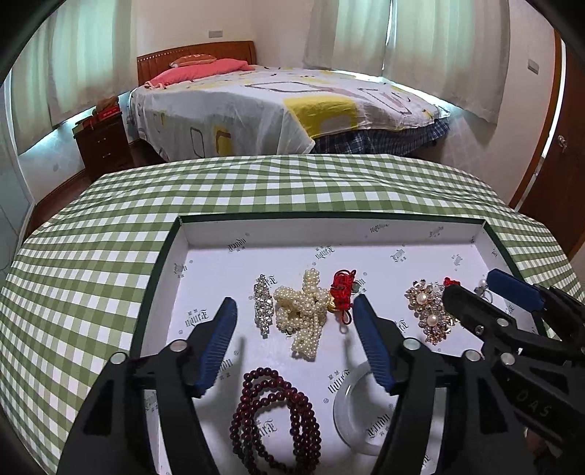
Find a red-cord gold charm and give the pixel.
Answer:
[342,289]

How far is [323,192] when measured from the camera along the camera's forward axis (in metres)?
0.257

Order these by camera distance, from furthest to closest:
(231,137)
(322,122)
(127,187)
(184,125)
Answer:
(184,125)
(231,137)
(322,122)
(127,187)

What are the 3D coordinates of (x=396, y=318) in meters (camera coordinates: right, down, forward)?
(0.078, 0.057, 0.155)

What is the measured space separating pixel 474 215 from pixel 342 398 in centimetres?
30.3

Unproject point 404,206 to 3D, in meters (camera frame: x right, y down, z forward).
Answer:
(0.130, -0.045, 0.244)

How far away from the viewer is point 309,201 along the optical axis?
0.248 metres

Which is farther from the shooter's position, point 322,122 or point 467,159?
point 467,159

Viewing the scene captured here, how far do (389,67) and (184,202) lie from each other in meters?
1.755

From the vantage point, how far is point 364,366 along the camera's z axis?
12.7 centimetres

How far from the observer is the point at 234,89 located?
1.560ft

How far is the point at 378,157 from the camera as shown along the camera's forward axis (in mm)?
379

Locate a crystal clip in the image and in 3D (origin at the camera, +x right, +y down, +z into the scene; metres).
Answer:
[263,307], at (-0.023, 0.045, 0.156)

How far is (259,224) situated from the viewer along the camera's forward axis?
0.184m

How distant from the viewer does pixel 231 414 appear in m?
0.104

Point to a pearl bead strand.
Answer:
(305, 311)

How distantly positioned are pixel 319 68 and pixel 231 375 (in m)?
2.144

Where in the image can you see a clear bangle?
(351,413)

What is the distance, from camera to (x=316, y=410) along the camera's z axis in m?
0.109

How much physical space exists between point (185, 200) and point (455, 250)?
0.322 meters

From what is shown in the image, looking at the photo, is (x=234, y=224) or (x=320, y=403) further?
(x=234, y=224)
